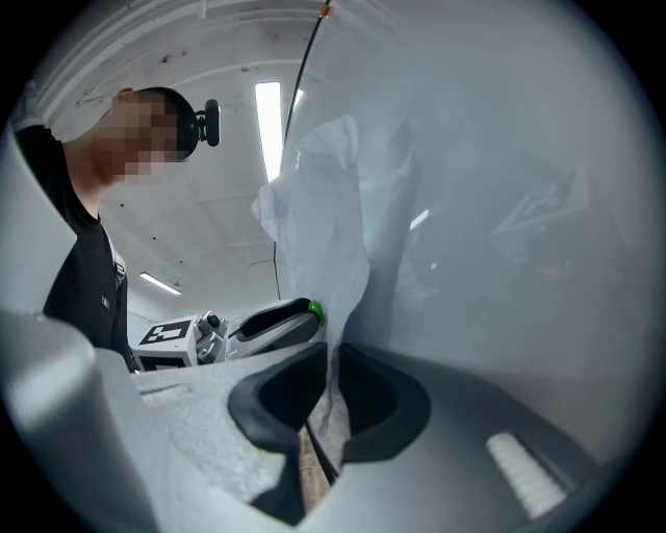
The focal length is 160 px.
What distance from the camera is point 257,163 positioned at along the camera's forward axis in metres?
2.21

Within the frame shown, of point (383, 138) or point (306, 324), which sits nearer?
point (383, 138)

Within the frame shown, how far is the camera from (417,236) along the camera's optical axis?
0.07 meters

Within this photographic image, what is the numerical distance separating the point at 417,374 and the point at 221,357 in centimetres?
16.8

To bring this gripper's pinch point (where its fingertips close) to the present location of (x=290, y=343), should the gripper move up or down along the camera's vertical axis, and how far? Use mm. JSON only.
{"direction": "down", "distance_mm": 24}

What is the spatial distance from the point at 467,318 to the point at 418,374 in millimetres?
51

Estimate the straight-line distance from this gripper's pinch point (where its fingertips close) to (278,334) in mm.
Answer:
58

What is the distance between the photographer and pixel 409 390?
50mm

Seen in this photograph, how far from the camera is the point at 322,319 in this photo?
0.17 meters

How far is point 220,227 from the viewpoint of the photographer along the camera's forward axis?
3.01 m

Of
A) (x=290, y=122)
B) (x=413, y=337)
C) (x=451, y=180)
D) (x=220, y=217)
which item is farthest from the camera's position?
(x=220, y=217)

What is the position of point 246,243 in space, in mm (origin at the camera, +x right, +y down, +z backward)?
(-2210, -559, -3656)

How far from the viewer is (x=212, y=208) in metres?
2.55

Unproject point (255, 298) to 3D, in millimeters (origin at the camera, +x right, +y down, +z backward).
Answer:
(-2301, 976, -4305)

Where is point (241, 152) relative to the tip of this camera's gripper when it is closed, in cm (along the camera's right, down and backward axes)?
(-139.6, -178.1, -179.6)

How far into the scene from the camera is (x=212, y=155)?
5.583 ft

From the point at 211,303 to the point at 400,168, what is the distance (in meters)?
5.16

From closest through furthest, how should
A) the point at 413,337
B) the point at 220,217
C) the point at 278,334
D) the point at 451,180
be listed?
the point at 451,180
the point at 413,337
the point at 278,334
the point at 220,217

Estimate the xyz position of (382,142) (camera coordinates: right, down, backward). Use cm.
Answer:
(2.8, -7.0, -7.4)

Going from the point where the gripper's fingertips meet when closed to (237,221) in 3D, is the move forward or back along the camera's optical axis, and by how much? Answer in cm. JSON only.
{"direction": "forward", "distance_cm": 296.6}

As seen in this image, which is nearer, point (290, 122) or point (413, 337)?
point (413, 337)

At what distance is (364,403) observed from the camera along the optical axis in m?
0.07

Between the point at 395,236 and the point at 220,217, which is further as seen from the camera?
the point at 220,217

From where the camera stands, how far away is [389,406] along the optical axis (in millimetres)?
53

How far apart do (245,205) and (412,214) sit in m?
3.52

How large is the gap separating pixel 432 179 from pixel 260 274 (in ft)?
16.20

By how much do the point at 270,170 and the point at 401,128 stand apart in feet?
6.29
